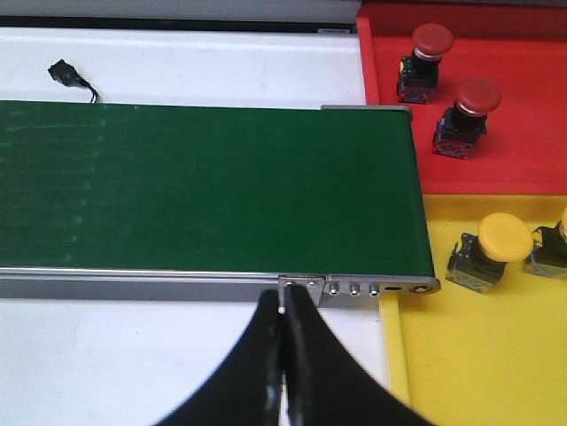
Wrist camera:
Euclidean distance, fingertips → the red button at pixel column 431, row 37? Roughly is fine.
Close to 36 cm.
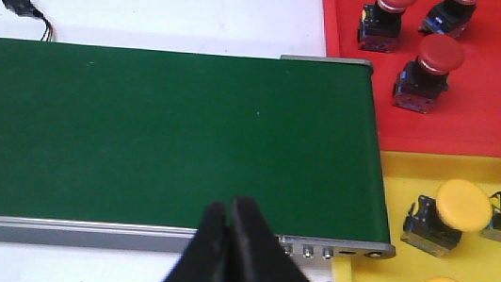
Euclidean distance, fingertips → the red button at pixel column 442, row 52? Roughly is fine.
Close to 33 cm.
